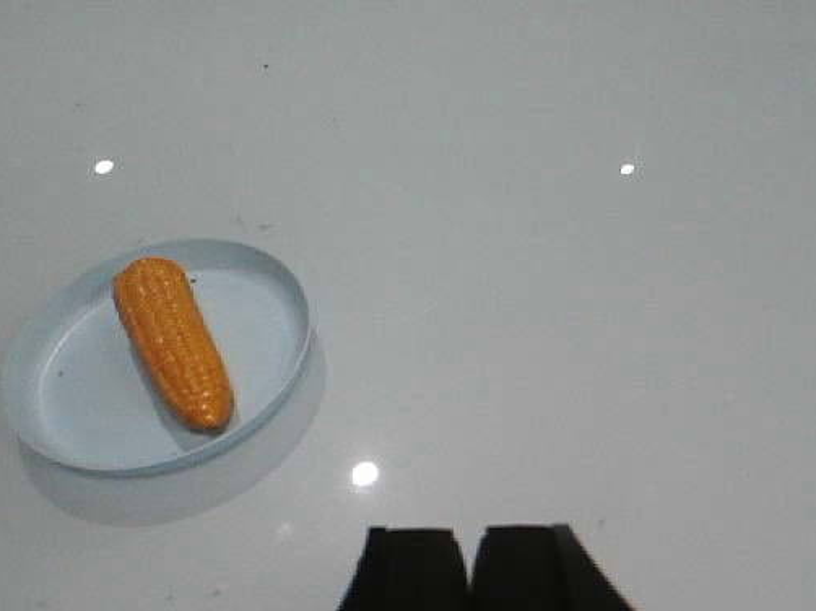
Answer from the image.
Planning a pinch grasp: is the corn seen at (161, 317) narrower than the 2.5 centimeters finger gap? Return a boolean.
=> False
